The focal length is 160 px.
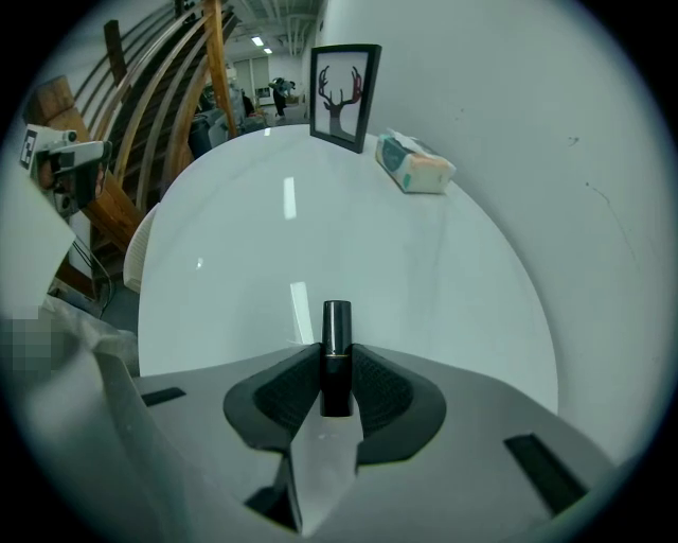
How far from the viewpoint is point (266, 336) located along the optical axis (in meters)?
0.125

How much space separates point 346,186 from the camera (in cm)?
22.1

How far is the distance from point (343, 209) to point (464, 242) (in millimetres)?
164

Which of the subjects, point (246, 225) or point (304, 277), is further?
point (246, 225)

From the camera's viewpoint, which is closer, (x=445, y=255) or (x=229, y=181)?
(x=445, y=255)

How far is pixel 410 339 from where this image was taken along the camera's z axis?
0.408 ft

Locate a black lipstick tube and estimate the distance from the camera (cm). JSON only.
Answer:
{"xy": [336, 346], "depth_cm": 10.7}

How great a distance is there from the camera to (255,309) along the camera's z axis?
135 millimetres

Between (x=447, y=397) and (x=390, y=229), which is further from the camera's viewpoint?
(x=390, y=229)

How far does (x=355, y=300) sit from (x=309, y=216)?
115mm

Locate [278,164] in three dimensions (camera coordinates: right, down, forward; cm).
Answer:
(-11.1, -19.1, 25.6)

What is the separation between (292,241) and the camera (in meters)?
0.171

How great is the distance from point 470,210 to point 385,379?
0.280m

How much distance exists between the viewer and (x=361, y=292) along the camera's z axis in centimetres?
14.5

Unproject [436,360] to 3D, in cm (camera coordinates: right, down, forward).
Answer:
(8.6, 8.0, 11.5)

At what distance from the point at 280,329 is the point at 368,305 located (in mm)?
79

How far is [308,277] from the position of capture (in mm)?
151

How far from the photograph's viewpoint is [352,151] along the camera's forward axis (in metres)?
0.284
